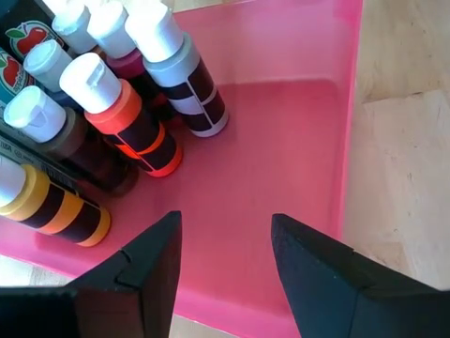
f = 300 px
Query: After turning this image 90 degrees to the right, is the pink bottle at pixel (106,29) in the top or bottom half?
Result: top
Query: Suppose the image is mirrored so that its top and bottom trade places. Is the pink bottle at pixel (106,29) then on the left or right side?
Result: left
